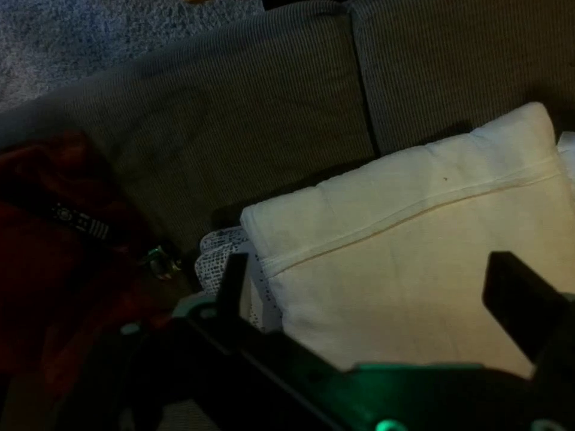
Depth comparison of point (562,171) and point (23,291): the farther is point (23,291).
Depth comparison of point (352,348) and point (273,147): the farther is point (273,147).
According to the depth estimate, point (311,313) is 589 mm from the camera.
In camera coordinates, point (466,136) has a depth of 570 mm.
